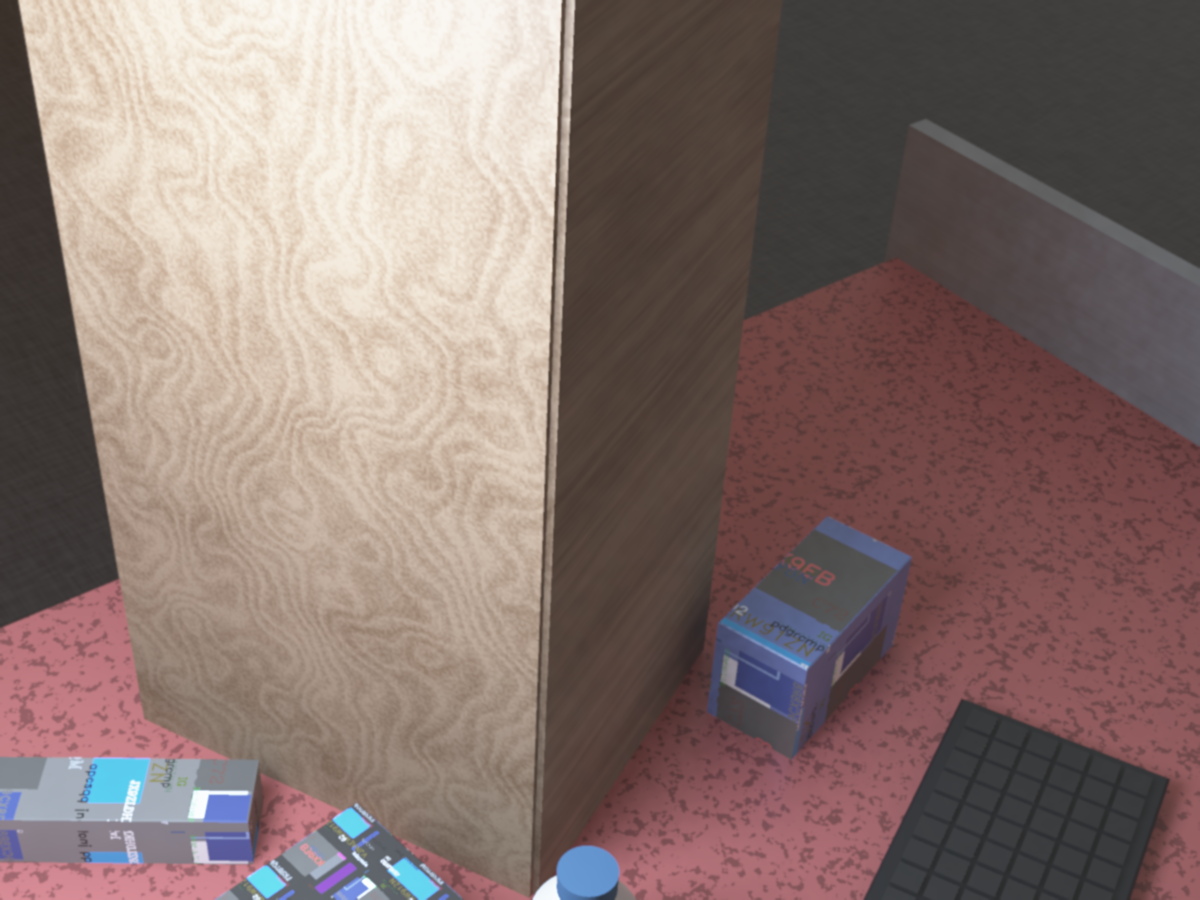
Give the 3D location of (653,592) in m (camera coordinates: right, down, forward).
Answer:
(0.030, 0.080, 0.947)

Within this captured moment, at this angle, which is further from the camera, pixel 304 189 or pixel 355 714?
pixel 355 714

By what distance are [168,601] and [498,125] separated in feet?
1.338

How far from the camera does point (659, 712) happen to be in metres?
1.043

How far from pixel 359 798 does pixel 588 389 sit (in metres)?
0.332

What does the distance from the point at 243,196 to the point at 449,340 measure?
112 millimetres

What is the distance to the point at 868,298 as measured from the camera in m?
1.428

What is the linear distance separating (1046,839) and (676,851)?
0.689 ft

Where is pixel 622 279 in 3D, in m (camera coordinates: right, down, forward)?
(0.010, -0.075, 0.746)

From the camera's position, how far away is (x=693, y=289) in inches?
33.01

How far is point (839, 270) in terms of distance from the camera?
103.12 inches

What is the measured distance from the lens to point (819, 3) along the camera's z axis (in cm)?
340.9

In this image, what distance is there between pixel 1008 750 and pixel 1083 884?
98mm

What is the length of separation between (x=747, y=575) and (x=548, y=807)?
299mm

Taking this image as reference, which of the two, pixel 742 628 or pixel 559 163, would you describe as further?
pixel 742 628

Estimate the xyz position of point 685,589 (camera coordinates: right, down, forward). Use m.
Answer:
(0.051, 0.083, 1.005)

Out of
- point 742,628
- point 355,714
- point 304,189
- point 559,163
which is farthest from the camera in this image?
point 742,628

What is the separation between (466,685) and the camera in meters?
0.856

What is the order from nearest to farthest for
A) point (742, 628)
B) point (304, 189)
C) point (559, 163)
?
point (559, 163), point (304, 189), point (742, 628)

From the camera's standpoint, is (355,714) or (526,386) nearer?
(526,386)

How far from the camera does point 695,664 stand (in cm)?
108.1

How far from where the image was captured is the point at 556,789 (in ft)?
2.958

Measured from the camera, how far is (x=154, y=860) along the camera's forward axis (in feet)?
3.075
